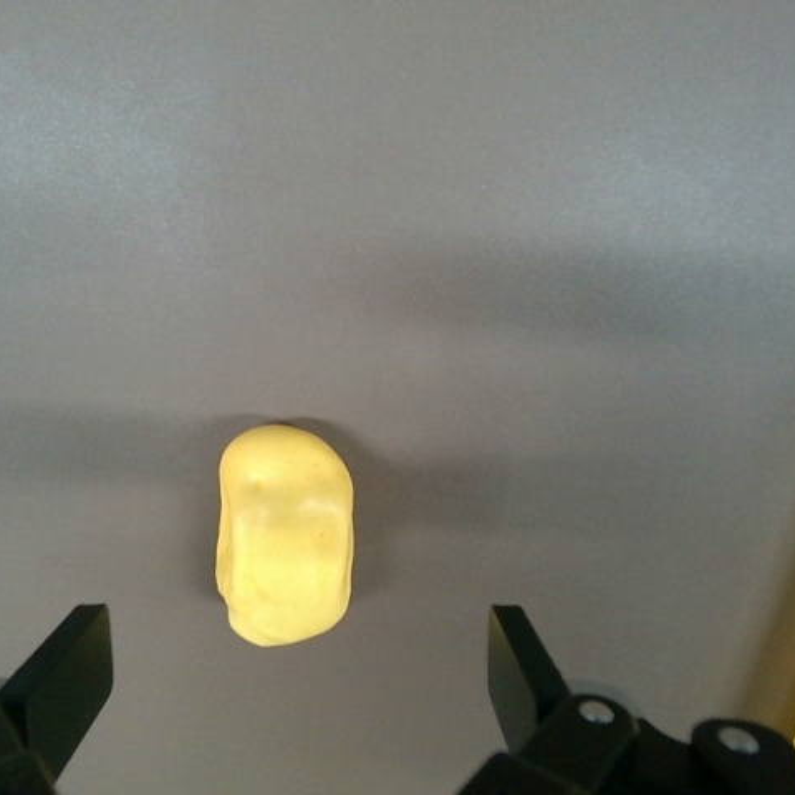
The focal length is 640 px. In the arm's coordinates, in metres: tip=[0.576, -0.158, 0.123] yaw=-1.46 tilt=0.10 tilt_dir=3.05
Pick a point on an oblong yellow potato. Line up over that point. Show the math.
Oblong yellow potato: pixel (287, 529)
Spot straight below the gripper: (318, 527)
Error right in the image ~ -0.011 m
Error up in the image ~ 0.000 m
Image right, in the arm's axes = (cos(yaw), sin(yaw)) = (cos(-1.46), sin(-1.46)) = (0.111, -0.994)
Image up, in the arm's axes = (-sin(yaw), cos(yaw)) = (0.994, 0.111)
Move = error right * image right + error up * image up = -0.011 * (0.111, -0.994) + 0.000 * (0.994, 0.111) = (-0.001, 0.011) m
Target = tip + move = (0.576, -0.158) + (-0.001, 0.011) = (0.575, -0.147) m
Length of the move = sqrt((-0.001)**2 + 0.011**2) = 0.011 m
Lined up before moving (within 0.02 m)? 0.011 < 0.02, so yes
